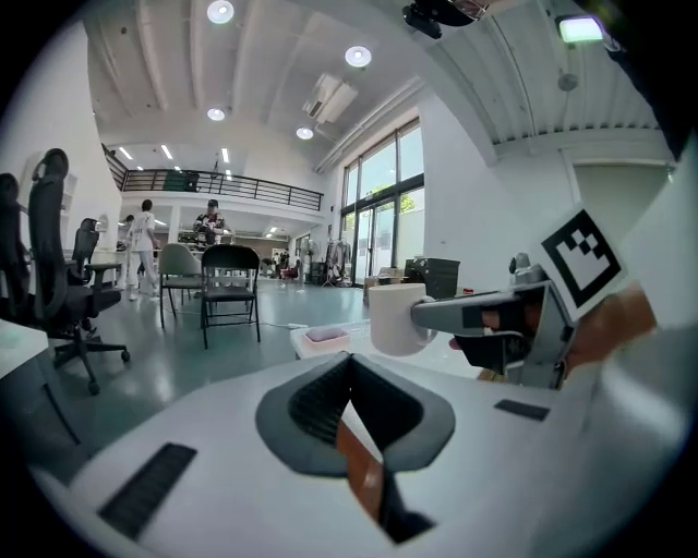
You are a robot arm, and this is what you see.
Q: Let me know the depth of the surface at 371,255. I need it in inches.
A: 171.2 in.
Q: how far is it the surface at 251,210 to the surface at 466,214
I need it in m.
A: 5.780 m.
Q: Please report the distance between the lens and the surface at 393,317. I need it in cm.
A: 18.5 cm.
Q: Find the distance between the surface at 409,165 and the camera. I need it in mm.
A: 3316 mm.
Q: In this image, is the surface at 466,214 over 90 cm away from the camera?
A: Yep.
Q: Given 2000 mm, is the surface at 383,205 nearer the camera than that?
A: Nope.
